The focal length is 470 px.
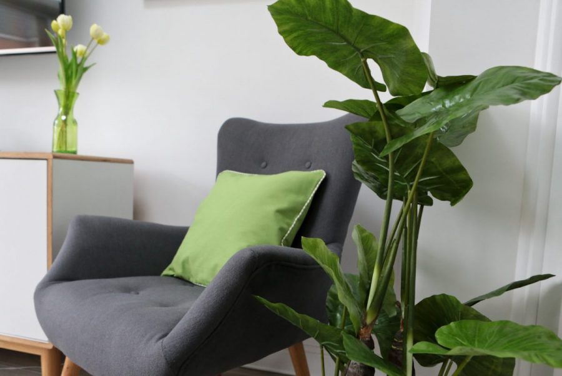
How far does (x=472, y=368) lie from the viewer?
0.79m

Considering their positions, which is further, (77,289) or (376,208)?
(376,208)

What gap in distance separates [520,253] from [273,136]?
867mm

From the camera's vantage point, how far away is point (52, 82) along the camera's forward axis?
7.33ft

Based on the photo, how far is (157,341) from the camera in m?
0.88

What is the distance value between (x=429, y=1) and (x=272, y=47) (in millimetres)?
849

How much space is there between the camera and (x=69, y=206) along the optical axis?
1614 mm

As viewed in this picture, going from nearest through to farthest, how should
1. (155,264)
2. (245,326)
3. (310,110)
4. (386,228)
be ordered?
(386,228) → (245,326) → (155,264) → (310,110)

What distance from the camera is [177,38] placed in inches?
79.2

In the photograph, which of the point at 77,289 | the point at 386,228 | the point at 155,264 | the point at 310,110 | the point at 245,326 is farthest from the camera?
the point at 310,110

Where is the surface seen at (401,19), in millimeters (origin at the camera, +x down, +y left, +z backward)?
(-622, -447, -1728)

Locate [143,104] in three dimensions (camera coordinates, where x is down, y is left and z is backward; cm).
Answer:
(-37, 61, -208)

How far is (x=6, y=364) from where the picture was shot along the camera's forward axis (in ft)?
6.07

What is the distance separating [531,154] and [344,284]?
1.92ft

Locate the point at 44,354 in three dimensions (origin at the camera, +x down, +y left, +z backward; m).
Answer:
(0.54, 0.77, -1.52)

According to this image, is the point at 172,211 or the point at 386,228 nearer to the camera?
the point at 386,228

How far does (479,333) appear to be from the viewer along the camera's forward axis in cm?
59

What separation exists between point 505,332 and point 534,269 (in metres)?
0.51

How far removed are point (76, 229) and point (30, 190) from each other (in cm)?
37

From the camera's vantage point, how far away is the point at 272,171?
62.3 inches

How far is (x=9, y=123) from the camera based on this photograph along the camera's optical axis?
2334mm

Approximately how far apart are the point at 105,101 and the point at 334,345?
1774 millimetres
